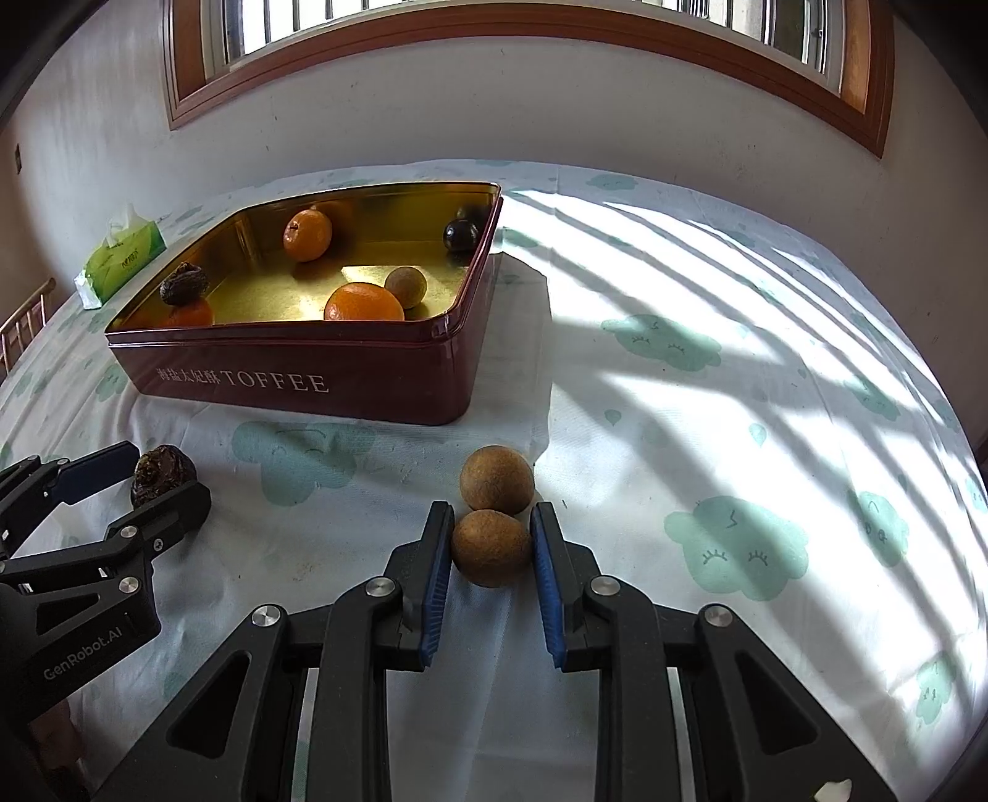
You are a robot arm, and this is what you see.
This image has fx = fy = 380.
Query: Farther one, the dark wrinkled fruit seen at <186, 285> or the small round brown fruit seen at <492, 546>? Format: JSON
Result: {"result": "dark wrinkled fruit"}
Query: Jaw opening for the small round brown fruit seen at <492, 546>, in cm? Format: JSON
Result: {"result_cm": 2.3}
